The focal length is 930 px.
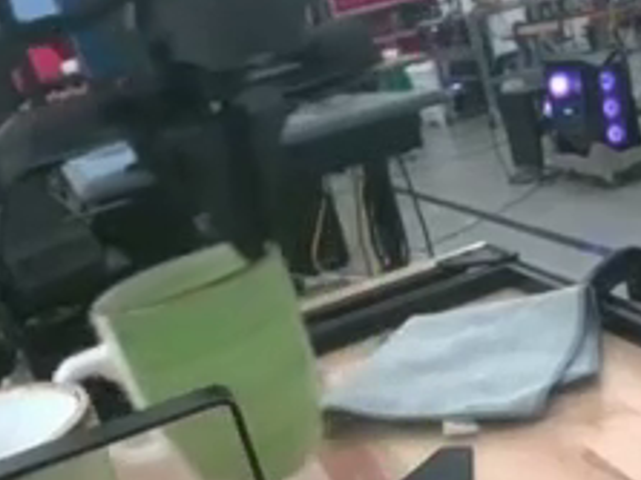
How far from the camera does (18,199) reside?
2.340 feet

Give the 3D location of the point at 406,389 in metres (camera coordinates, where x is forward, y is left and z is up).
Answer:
(0.617, -0.058, -0.099)

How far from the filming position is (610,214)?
4067 mm

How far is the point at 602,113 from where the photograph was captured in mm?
4568

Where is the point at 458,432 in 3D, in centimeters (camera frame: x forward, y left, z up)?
(55.9, -8.4, -11.7)

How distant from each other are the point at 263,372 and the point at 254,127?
0.115m

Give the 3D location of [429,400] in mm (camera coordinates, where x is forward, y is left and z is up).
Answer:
(594, -71, -103)

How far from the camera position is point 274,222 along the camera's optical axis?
47.1 cm

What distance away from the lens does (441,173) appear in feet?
18.576

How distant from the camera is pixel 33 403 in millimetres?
306

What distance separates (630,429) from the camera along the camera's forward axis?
0.497 metres

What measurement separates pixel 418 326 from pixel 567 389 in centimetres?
16.6

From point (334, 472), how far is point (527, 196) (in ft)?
14.436

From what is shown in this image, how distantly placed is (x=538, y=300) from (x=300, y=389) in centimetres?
27.3

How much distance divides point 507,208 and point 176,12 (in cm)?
444.0

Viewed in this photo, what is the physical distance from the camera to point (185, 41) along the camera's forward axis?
16.47 inches

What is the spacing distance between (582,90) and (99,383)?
429.3 cm

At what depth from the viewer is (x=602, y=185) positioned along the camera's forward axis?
4.630 m
